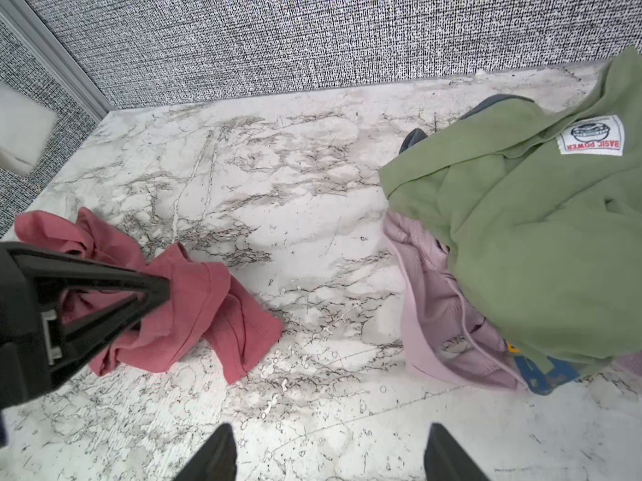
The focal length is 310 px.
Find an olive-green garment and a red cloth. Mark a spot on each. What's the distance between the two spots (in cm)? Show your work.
Olive-green garment: at (589, 261), depth ≈ 17.8 cm
Red cloth: at (211, 307), depth ≈ 26.6 cm
Difference across the image ≈ 25.4 cm
Depth difference = 26.6 - 17.8 = 8.8 cm
Distance = √(difference across the image² + depth difference²) = √(25.4² + 8.8²) = 26.9 cm
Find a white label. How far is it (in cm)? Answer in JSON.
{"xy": [595, 135], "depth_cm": 22.3}
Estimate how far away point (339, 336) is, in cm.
30.2
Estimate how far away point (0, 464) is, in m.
0.33
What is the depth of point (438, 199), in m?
0.25
